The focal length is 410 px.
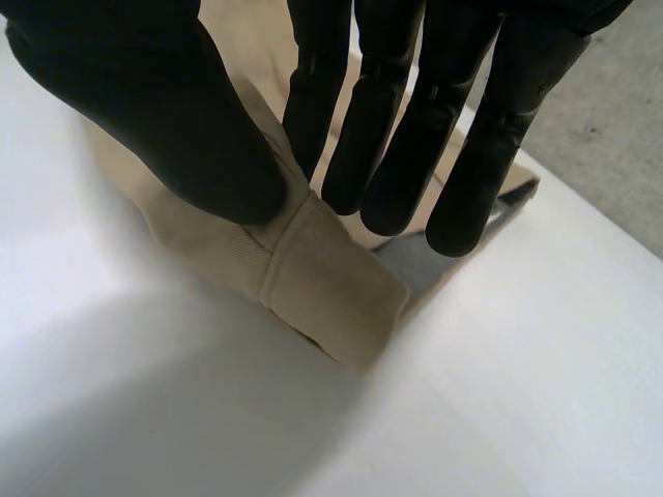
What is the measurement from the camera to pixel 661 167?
53.1 centimetres

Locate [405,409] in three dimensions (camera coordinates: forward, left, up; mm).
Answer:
(164, -31, -67)

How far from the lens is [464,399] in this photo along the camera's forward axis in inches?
7.15

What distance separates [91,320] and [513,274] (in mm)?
267

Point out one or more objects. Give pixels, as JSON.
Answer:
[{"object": "shorts", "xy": [320, 280]}]

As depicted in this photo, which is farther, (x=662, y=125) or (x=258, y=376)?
(x=662, y=125)

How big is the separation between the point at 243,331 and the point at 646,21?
2.099 ft

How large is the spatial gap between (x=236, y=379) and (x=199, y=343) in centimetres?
1.9

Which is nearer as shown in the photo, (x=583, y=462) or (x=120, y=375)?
(x=120, y=375)

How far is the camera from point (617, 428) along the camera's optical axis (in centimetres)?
21.6

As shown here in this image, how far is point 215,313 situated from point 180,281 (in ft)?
0.07

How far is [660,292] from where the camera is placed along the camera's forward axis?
1.436 feet

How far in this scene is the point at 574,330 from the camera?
0.893 feet

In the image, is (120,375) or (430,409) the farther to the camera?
(430,409)

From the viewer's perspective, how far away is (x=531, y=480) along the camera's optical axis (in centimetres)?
16.7

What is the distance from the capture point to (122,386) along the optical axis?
0.13 metres

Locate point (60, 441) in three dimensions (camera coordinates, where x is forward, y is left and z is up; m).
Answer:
(0.112, 0.074, -0.054)

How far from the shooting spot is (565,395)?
0.706ft
